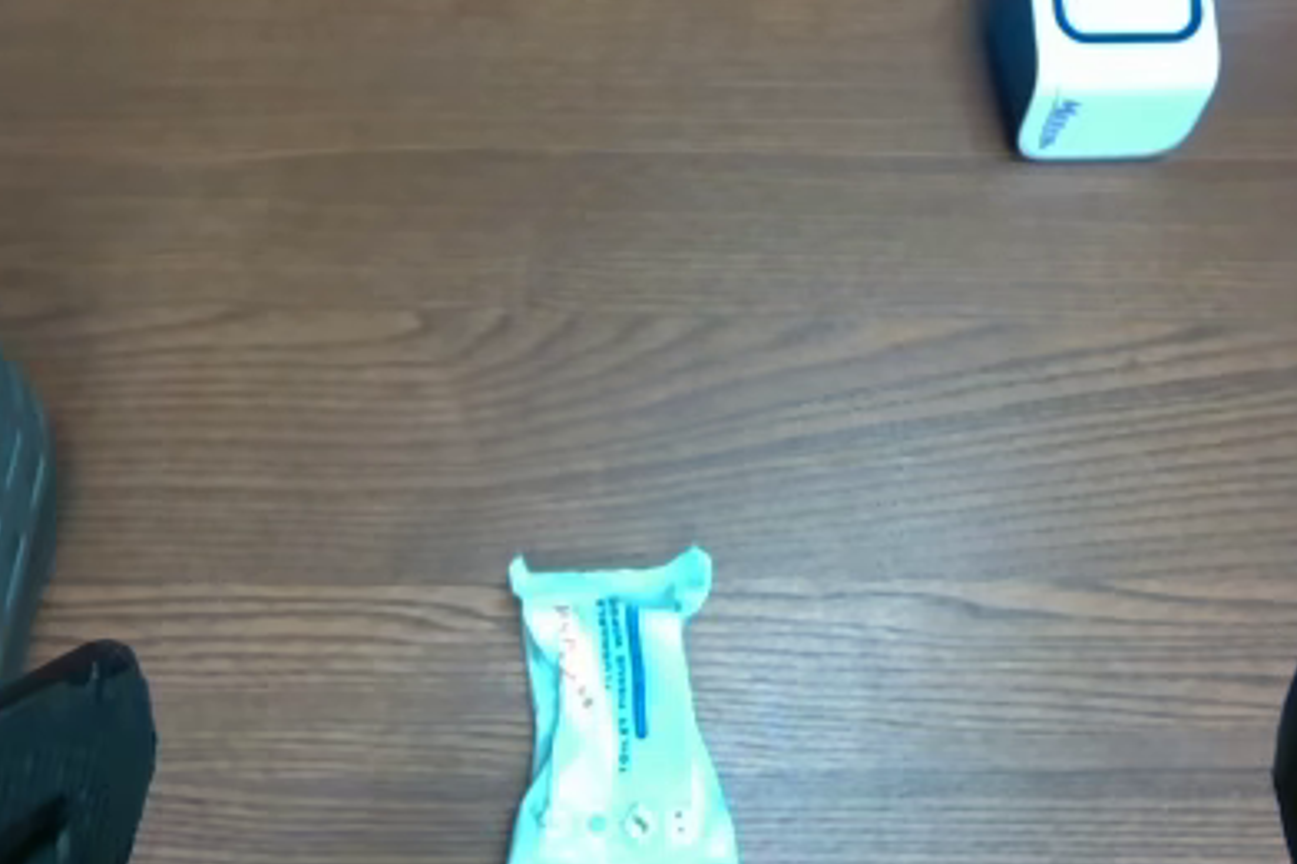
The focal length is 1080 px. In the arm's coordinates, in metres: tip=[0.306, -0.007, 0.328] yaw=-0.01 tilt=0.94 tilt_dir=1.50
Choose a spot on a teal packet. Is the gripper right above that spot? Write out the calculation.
Teal packet: at (620, 849)
Where the gripper would land: (619, 837)
Error right in the image ~ 0.000 m
Error up in the image ~ -0.003 m
Image right, in the arm's axes = (cos(yaw), sin(yaw)) = (cos(-0.01), sin(-0.01)) = (1.000, -0.010)
Image up, in the arm's axes = (-sin(yaw), cos(yaw)) = (0.010, 1.000)
Move = error right * image right + error up * image up = 0.000 * (1.000, -0.010) + (-0.003) * (0.010, 1.000) = (0.000, -0.003) m
Goal = tip + move = (0.306, -0.007) + (0.000, -0.003) = (0.306, -0.010) m
Length of the move = sqrt(0.000**2 + (-0.003)**2) = 0.003 m
Lined up (within 0.02 m)? 0.003 < 0.02, so yes
